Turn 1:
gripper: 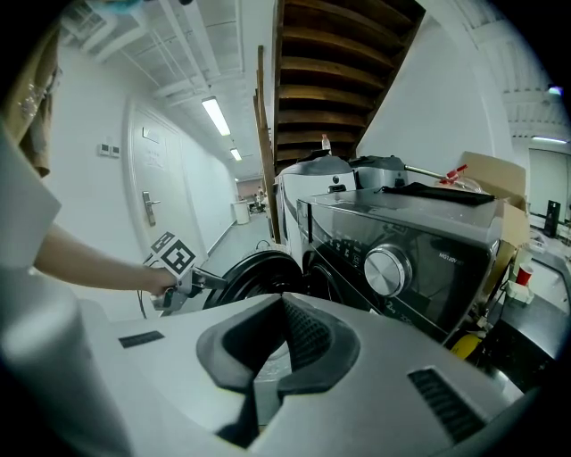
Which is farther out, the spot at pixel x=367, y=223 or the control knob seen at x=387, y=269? the spot at pixel x=367, y=223
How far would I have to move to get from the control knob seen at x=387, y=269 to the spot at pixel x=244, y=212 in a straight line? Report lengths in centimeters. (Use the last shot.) 421 centimetres
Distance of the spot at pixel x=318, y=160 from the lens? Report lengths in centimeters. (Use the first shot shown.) 82 centimetres
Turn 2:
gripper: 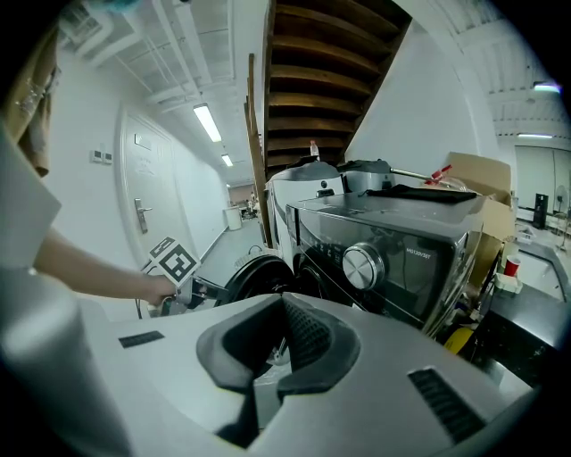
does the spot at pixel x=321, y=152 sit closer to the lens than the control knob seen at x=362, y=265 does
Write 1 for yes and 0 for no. 0
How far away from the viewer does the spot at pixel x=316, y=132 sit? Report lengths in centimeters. 146 centimetres
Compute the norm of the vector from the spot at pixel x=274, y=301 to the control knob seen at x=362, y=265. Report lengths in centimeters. 13 centimetres
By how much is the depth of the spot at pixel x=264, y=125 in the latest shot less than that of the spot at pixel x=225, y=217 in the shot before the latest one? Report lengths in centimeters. 221 centimetres
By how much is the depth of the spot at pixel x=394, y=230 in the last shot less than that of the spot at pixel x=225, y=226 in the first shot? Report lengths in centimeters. 316 centimetres
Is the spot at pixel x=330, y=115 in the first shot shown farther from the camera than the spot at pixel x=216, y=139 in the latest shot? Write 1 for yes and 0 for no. 0
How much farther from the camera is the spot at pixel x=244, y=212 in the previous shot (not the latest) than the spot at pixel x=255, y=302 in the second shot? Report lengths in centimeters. 401 centimetres
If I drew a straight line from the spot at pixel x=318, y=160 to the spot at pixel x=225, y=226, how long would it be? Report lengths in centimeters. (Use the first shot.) 304 centimetres
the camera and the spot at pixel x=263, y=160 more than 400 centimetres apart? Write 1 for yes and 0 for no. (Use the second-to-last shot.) 0
